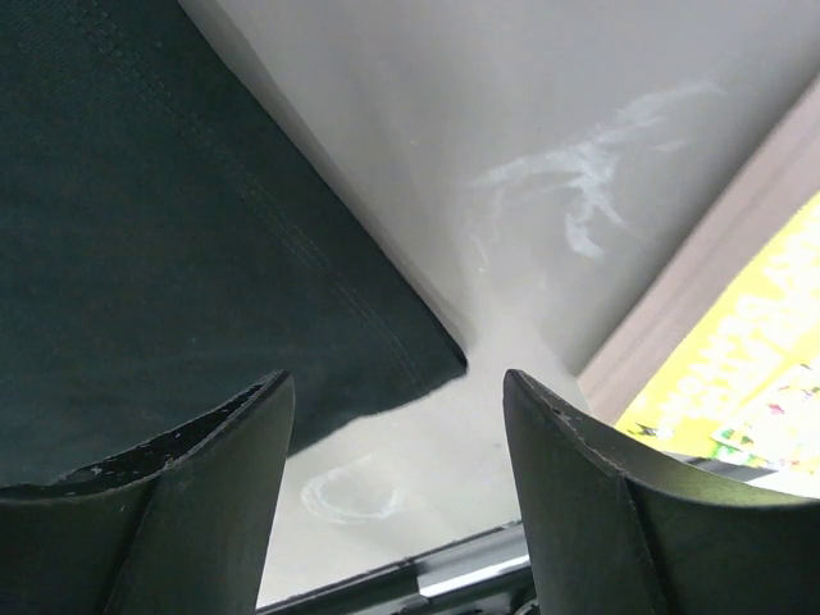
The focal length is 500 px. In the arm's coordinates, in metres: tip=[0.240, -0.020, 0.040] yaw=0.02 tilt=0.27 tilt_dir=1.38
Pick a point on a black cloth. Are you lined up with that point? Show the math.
Black cloth: at (183, 262)
Going straight down, the gripper lands at: (393, 326)
Gap right in the image ≈ -0.063 m
Gap up in the image ≈ 0.026 m
Image right, in the arm's axes = (cos(yaw), sin(yaw)) = (cos(0.02), sin(0.02)) = (1.000, 0.020)
Image up, in the arm's axes = (-sin(yaw), cos(yaw)) = (-0.020, 1.000)
Move = gap right × image right + gap up × image up = -0.063 × (1.000, 0.020) + 0.026 × (-0.020, 1.000) = (-0.064, 0.025) m
Target = tip + move = (0.240, -0.020) + (-0.064, 0.025) = (0.176, 0.005) m
Length of the move = √((-0.064)² + 0.025²) = 0.069 m
Lined up (within 0.02 m)? 0.069 ≥ 0.02, so no
